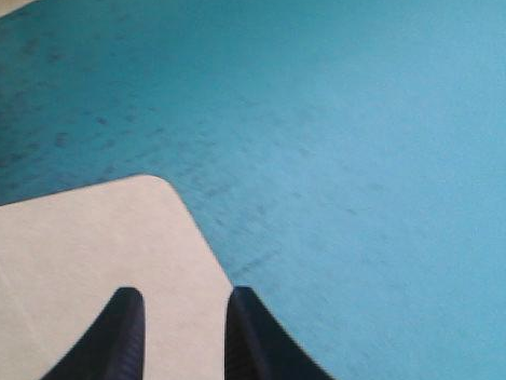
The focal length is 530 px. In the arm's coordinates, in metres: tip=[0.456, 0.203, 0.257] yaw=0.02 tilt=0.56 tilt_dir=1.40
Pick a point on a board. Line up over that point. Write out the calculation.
Board: pixel (103, 231)
Where the gripper would land: (138, 302)
Offset right in the picture ≈ -0.021 m
Offset up in the picture ≈ 0.038 m
Picture right, in the arm's axes = (cos(yaw), sin(yaw)) = (cos(0.02), sin(0.02)) = (1.000, 0.020)
Picture up, in the arm's axes = (-sin(yaw), cos(yaw)) = (-0.020, 1.000)
Move = offset right × picture right + offset up × picture up = -0.021 × (1.000, 0.020) + 0.038 × (-0.020, 1.000) = (-0.022, 0.038) m
New position = tip + move = (0.456, 0.203) + (-0.022, 0.038) = (0.434, 0.241) m
Distance to move = √((-0.022)² + 0.038²) = 0.044 m
Lined up to begin with (within 0.02 m)? 0.044 ≥ 0.02, so no
